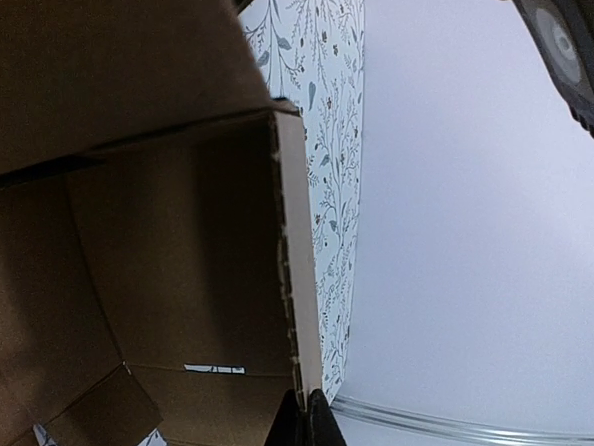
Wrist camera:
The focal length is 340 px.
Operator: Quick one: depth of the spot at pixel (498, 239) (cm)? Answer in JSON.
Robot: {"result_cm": 48.3}
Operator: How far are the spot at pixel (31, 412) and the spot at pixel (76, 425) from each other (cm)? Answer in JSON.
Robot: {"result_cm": 2.7}
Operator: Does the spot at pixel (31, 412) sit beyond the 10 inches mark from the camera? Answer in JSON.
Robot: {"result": false}
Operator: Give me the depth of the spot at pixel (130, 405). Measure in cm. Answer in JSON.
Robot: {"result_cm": 15.2}
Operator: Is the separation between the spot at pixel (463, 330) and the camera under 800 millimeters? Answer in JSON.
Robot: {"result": true}
